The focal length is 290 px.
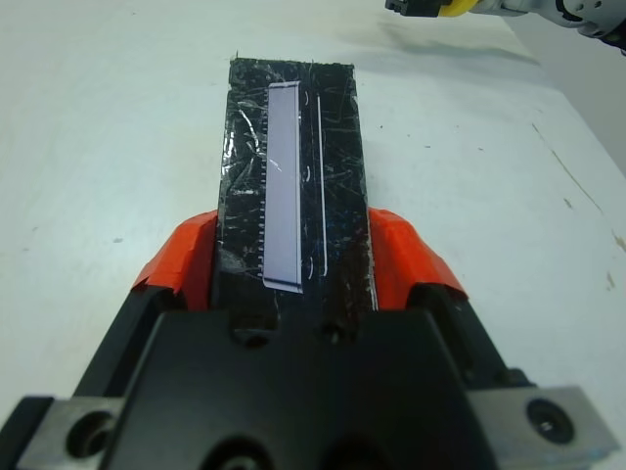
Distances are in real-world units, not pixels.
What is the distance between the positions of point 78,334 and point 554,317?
0.643ft

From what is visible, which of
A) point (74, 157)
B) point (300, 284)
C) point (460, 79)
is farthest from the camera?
point (460, 79)

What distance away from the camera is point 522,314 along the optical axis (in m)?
0.13

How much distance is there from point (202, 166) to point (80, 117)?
0.251 feet

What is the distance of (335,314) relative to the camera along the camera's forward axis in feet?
0.33

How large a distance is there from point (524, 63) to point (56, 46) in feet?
1.34

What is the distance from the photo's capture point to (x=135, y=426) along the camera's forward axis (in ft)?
0.14

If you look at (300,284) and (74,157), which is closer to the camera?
(300,284)

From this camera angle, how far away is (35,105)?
0.16 m

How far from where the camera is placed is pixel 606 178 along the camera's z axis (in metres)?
0.20

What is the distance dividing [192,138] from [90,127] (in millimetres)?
53

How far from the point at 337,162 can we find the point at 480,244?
89 mm

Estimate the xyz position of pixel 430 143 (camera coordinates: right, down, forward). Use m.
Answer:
(0.088, -0.068, 0.192)

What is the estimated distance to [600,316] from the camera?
136 millimetres

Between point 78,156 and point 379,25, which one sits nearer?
point 78,156

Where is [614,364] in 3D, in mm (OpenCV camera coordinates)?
(140, 51, 123)

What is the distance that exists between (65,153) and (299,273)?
136 millimetres

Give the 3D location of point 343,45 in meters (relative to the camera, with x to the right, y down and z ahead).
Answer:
(0.041, -0.174, 0.253)

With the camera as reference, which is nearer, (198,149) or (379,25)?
(198,149)

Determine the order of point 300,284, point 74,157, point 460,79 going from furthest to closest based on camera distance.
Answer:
point 460,79 > point 74,157 > point 300,284

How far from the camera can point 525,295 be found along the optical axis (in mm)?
137

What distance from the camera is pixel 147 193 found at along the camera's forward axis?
0.14 meters

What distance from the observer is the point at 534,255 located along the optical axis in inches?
5.94
